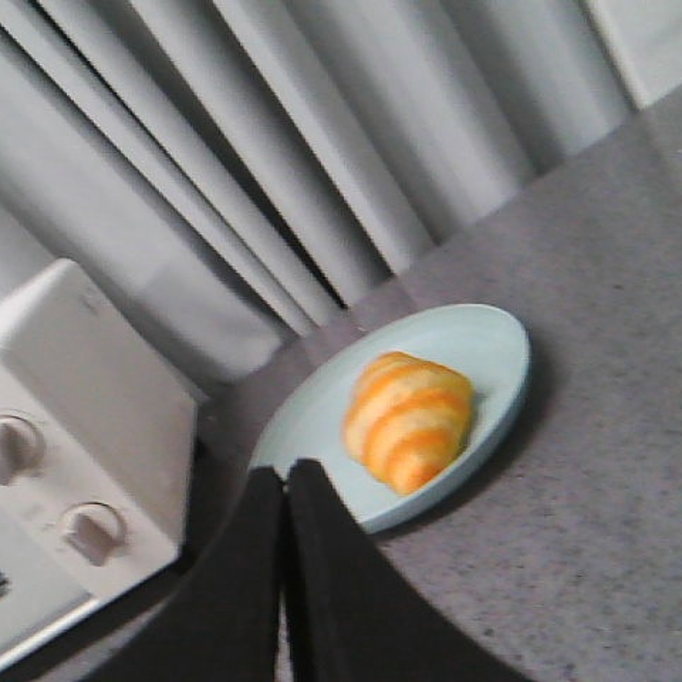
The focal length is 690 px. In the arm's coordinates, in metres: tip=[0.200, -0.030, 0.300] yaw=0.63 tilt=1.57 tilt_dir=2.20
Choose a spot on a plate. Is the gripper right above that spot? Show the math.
Plate: pixel (490, 361)
Where the gripper would land: below the picture
Error right in the picture: about 0.040 m
Error up in the picture: about 0.310 m
Picture right, in the arm's axes = (cos(yaw), sin(yaw)) = (cos(0.63), sin(0.63)) = (0.808, 0.589)
Picture up, in the arm's axes = (-sin(yaw), cos(yaw)) = (-0.589, 0.808)
Move = error right * picture right + error up * picture up = 0.040 * (0.808, 0.589) + 0.310 * (-0.589, 0.808) = (-0.150, 0.274) m
New position = tip + move = (0.200, -0.030) + (-0.150, 0.274) = (0.050, 0.244) m
Length of the move = sqrt((-0.150)^2 + 0.274^2) = 0.312 m
Lined up (within 0.02 m)? 0.312 >= 0.02, so no
